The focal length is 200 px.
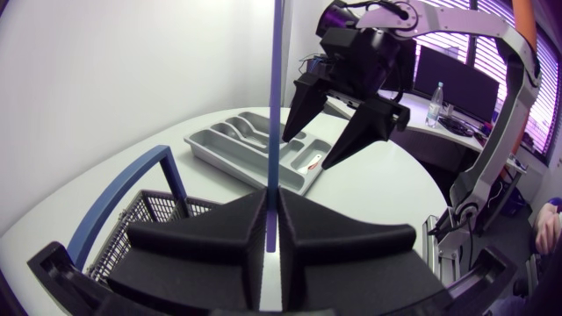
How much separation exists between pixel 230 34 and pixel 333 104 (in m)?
0.678

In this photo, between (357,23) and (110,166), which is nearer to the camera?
(357,23)

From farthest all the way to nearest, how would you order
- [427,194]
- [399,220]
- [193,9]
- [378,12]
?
1. [193,9]
2. [427,194]
3. [399,220]
4. [378,12]

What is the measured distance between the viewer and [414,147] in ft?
5.887

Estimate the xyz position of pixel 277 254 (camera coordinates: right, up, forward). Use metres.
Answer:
(0.007, -0.193, 0.305)

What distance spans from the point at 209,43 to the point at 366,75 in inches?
30.02

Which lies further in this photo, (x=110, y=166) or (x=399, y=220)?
(x=110, y=166)

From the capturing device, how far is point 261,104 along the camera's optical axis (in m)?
1.280

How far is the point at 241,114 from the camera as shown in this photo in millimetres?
703

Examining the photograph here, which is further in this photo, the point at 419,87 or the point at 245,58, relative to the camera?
the point at 419,87

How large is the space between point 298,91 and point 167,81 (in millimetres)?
612

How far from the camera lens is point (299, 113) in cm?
24.1

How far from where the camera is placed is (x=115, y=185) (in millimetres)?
125

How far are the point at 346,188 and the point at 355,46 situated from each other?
0.382 m

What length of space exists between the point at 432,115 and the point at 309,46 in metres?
1.236

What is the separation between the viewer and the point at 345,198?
0.435 m

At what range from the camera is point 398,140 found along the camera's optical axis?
73.52 inches

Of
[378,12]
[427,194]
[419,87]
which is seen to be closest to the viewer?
[378,12]

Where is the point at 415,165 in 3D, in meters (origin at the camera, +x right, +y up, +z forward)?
(0.505, -0.079, 0.569)

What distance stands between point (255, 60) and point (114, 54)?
788mm

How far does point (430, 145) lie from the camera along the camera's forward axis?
5.519ft

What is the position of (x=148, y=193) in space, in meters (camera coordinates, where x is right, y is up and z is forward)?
(-0.187, -0.076, 0.253)

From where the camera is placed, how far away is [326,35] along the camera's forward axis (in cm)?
18.6
